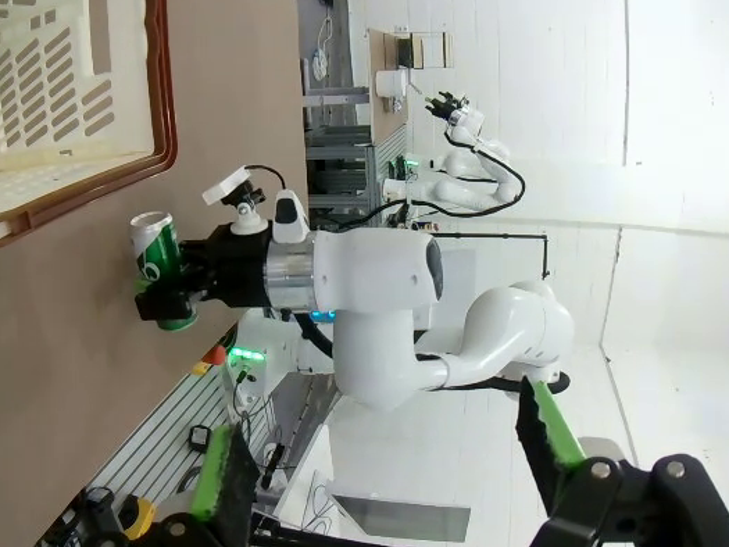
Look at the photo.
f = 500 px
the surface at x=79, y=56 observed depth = 0.291 metres
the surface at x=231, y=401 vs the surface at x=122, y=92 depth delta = 0.794 metres
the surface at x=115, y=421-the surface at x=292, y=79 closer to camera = The surface at x=115, y=421
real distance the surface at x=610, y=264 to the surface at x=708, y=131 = 1.653 metres
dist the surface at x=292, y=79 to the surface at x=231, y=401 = 0.722 metres
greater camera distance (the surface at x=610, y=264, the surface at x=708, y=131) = The surface at x=610, y=264
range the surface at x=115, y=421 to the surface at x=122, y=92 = 0.410 metres
